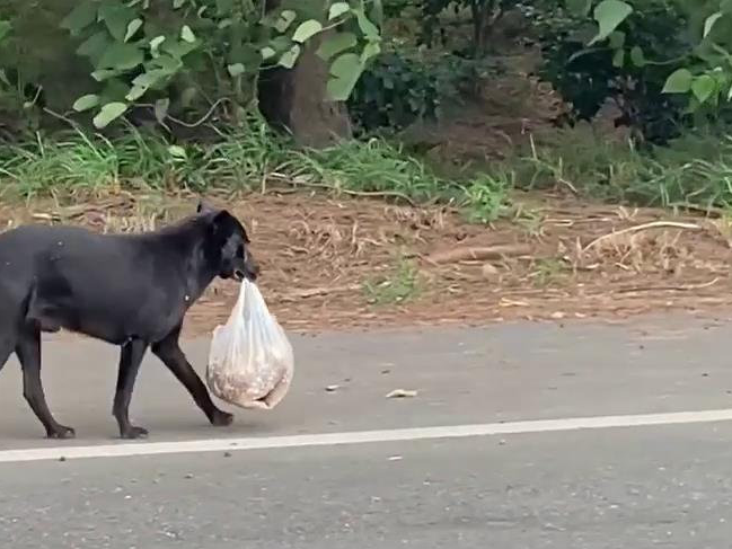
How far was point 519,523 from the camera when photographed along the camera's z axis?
214 inches

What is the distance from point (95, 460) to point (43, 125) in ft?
21.4

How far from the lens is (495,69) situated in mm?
15384

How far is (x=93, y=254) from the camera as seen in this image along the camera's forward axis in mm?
6418

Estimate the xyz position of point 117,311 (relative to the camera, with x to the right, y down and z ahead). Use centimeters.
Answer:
(-86, 13, 644)

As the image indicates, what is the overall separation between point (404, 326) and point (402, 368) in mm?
1010

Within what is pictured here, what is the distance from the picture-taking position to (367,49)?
10.9 meters

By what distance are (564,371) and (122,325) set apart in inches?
83.7

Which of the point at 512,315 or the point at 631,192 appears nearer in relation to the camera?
the point at 512,315

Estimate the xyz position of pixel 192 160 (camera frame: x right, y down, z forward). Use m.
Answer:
(-1.06, -0.70, 11.42)

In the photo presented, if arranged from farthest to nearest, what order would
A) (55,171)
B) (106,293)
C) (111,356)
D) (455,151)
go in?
(455,151), (55,171), (111,356), (106,293)

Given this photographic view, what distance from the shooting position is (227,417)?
6874mm

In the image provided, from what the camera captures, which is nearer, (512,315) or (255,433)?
(255,433)

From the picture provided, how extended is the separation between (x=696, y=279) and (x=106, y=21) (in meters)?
3.85

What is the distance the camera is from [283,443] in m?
6.53

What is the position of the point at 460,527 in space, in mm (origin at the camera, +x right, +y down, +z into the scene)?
(272, 728, 5408)

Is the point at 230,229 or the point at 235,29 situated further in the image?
the point at 235,29

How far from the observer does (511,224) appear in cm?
1064

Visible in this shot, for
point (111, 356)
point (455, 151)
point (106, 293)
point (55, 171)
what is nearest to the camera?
point (106, 293)

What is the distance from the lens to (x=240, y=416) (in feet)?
23.2

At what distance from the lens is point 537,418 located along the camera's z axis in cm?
690

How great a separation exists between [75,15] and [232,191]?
1.50 m

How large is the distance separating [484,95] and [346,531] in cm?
1025
